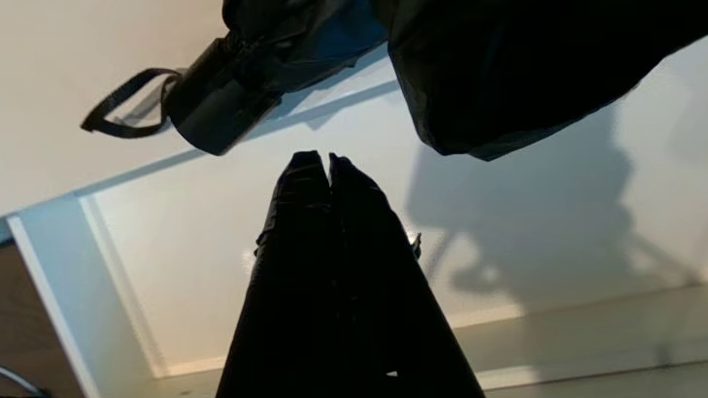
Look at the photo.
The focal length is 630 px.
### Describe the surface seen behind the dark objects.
Behind them is a smooth, pale surface with raised edges, like the inside of a drawer or box.

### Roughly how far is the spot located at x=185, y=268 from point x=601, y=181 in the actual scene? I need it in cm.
About 29.7 centimeters

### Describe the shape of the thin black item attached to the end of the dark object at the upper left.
A narrow, elongated loop

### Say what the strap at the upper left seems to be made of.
Woven fabric

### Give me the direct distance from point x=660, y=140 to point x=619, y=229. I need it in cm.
About 5.8 centimeters

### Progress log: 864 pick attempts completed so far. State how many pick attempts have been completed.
So far, 864 pick attempts have been completed.

